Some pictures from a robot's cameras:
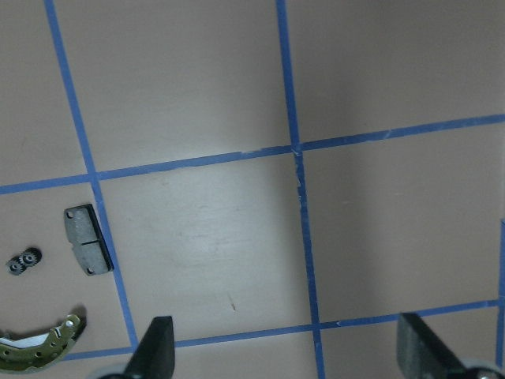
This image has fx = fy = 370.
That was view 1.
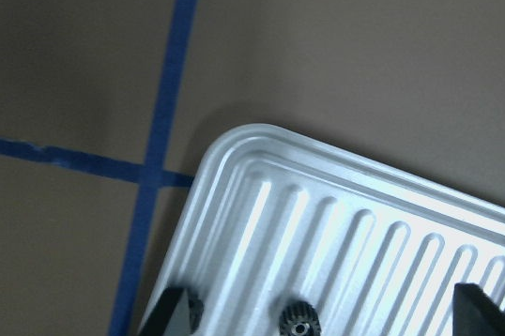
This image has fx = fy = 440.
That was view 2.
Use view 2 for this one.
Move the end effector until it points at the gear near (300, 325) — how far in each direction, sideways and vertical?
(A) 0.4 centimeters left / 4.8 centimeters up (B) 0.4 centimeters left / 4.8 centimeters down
B
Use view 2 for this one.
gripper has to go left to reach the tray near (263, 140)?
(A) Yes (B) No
A
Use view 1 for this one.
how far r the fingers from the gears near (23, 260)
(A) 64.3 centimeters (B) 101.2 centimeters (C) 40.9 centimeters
C
